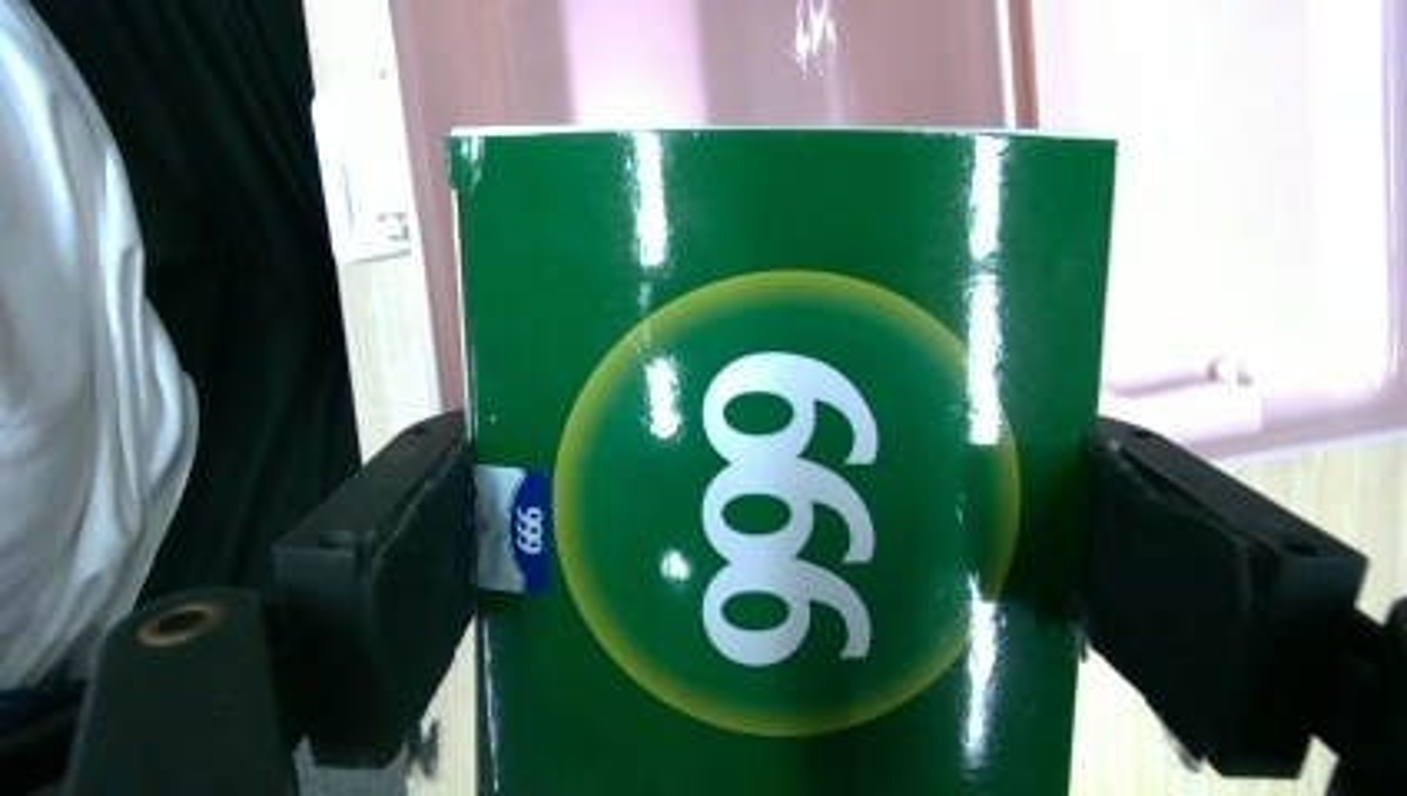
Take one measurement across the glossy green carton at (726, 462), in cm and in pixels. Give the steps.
Actual size: about 6.6 cm
Edge pixels: (476, 462), (1080, 462)
Size in pixels = 1080 - 476 = 604 px
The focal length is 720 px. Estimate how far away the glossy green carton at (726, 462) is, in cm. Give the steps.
Distance from the camera = focal length * actual size / size in pixels = 720 * 6.6 / 604 = 7.9 cm
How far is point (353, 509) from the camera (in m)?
0.07
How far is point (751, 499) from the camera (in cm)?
7.7
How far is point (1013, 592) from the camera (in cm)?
8.0
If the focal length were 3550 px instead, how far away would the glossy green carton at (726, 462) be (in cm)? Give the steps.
Distance from the camera = focal length * actual size / size in pixels = 3550 * 6.6 / 604 = 38.8 cm
